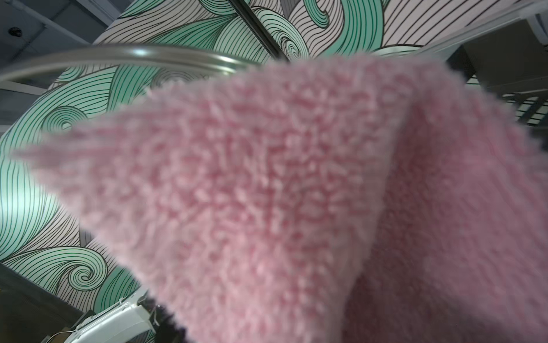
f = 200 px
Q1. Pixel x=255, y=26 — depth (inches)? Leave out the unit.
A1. 23.3

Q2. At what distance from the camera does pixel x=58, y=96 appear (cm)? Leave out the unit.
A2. 54.4

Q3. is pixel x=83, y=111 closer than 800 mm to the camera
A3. yes

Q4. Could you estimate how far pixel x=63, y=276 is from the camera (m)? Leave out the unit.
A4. 0.618

